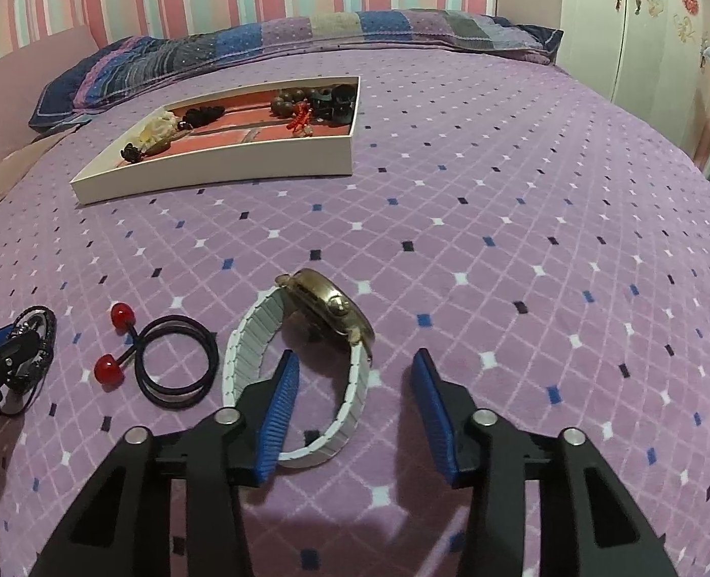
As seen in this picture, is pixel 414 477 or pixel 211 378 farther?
pixel 211 378

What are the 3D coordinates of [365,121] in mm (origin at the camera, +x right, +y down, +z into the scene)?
(12, -190, 322)

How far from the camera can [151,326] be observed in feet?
0.46

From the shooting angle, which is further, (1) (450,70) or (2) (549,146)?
(1) (450,70)

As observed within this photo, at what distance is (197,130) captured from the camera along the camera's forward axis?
1.148 ft

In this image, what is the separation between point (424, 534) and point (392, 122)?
363 millimetres

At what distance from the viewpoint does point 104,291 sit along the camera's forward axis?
164mm

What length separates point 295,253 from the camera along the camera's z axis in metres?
0.18

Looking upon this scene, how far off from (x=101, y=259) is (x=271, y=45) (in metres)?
0.94

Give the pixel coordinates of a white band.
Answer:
(301, 359)

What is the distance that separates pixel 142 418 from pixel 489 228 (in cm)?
22.7

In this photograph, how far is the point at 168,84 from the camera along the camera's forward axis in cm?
75.0

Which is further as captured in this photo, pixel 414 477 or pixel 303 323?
pixel 303 323

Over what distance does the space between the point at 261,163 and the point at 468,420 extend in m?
0.23

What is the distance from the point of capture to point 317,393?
124mm

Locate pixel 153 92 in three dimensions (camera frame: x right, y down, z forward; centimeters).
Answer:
(-66.5, -64.1, 72.2)

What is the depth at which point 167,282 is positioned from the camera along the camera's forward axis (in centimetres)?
16.7

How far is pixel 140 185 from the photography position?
0.795 ft
